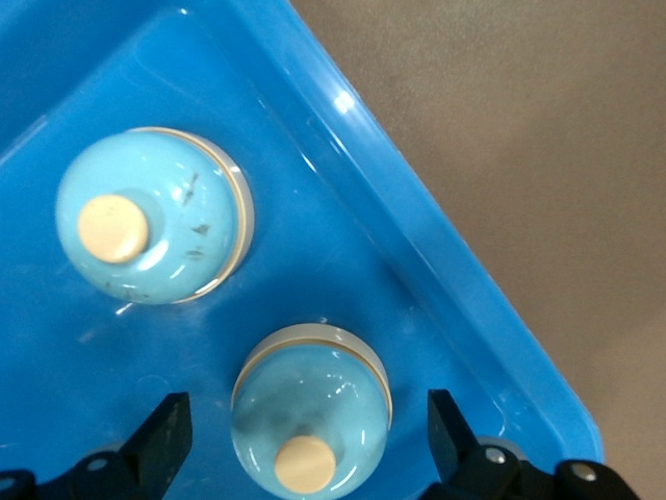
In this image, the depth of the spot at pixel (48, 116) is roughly 15.0 cm.
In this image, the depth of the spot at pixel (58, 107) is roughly 14.9 cm.
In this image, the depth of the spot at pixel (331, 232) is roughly 15.8 cm.
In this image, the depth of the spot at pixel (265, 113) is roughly 15.0 cm.
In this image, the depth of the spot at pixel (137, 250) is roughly 11.6 cm.
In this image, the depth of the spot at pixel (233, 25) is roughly 12.4 cm.
